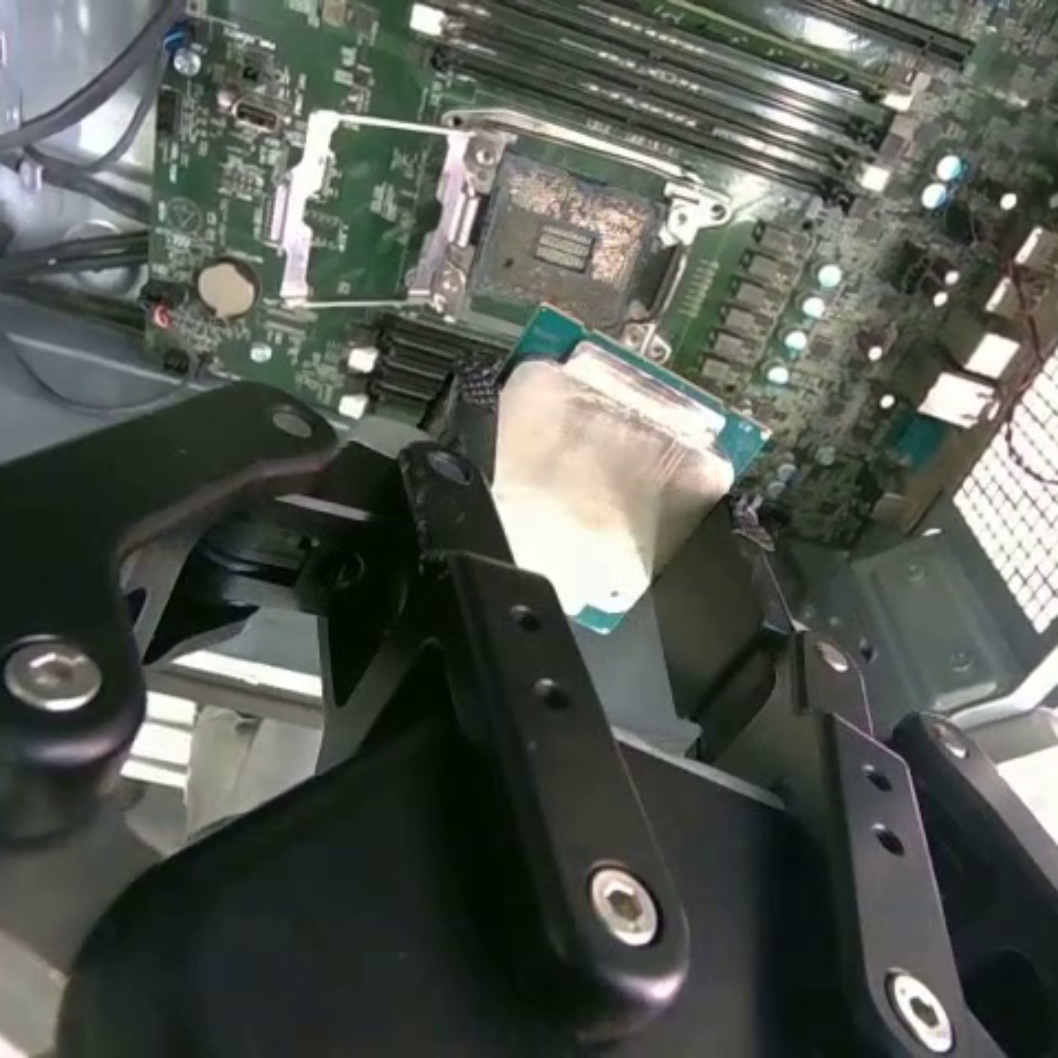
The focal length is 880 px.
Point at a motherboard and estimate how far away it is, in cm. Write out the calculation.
Pixel: (772, 197)
Opposite edges: (153, 273), (997, 273)
Span in pixels = 997 - 153 = 844 px
Physical span ≈ 30.4 cm
Distance from the camera = focal length × physical span / span in pixels = 880 × 30.4 / 844 = 31.7 cm
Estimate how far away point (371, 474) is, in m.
0.113
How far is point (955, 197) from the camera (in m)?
0.296
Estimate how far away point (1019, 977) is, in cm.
8.9
